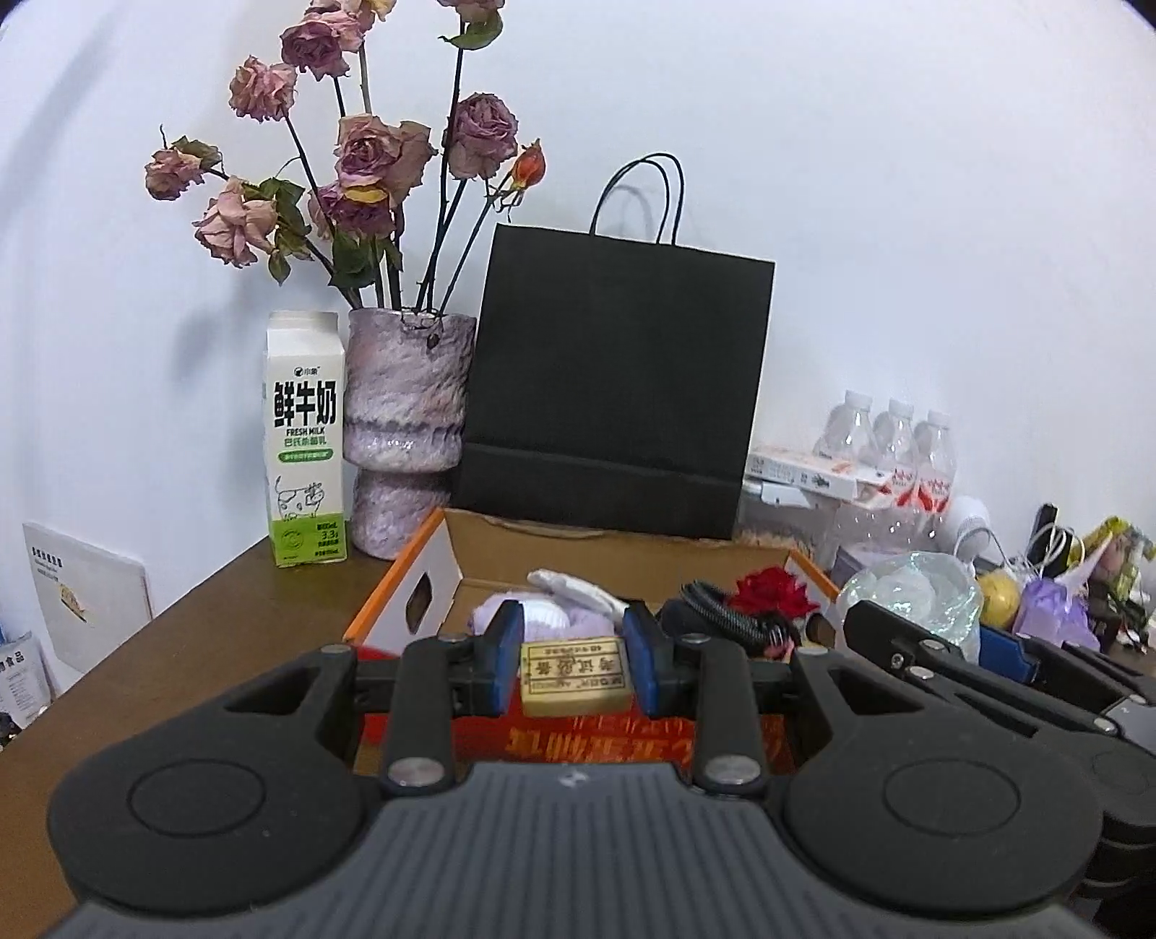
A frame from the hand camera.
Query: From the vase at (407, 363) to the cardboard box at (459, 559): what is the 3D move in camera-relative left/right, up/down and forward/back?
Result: Right by 1.7 in; down by 6.8 in; forward by 1.0 in
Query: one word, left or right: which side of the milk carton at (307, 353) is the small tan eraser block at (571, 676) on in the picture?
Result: Right
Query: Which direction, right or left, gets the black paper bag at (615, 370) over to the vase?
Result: Left
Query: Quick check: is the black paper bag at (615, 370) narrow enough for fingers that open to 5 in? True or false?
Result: False
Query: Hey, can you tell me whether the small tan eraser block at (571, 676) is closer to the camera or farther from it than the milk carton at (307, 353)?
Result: Closer
